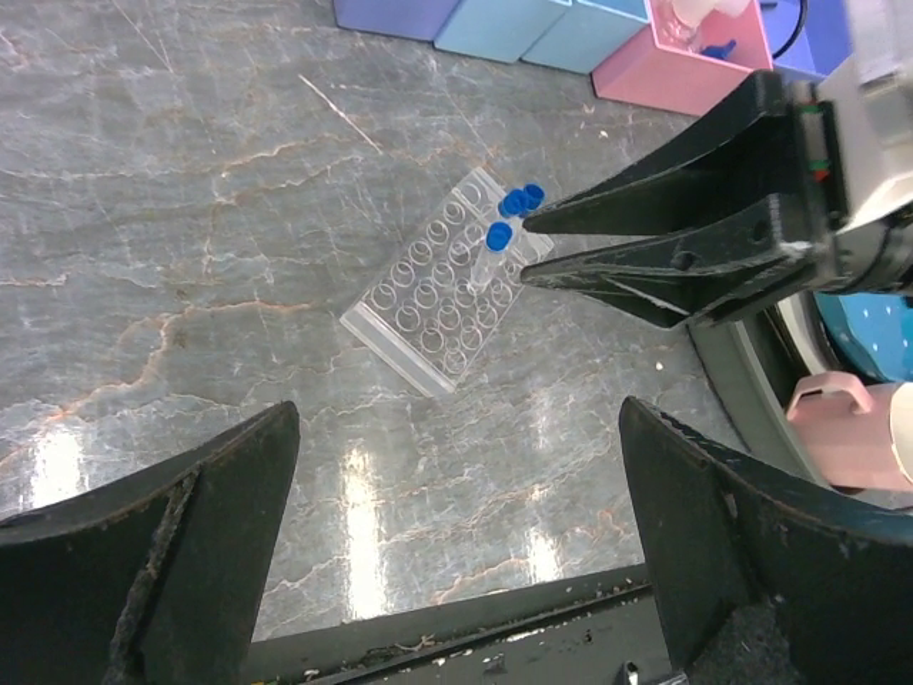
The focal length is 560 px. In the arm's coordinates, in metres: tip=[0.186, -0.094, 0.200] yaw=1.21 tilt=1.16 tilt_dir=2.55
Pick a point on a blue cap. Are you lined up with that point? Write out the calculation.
Blue cap: pixel (500, 236)
Where the gripper would land if it went straight down: (301, 444)
Offset right in the picture ≈ 0.079 m
Offset up in the picture ≈ 0.108 m
Picture right, in the arm's axes = (cos(yaw), sin(yaw)) = (cos(1.21), sin(1.21)) = (0.353, 0.936)
Picture up, in the arm's axes = (-sin(yaw), cos(yaw)) = (-0.936, 0.353)
Move = offset right × picture right + offset up × picture up = 0.079 × (0.353, 0.936) + 0.108 × (-0.936, 0.353) = (-0.073, 0.112) m
Goal = tip + move = (0.186, -0.094) + (-0.073, 0.112) = (0.113, 0.018) m
Length of the move = √((-0.073)² + 0.112²) = 0.134 m
Lined up (within 0.02 m)? 0.134 ≥ 0.02, so no
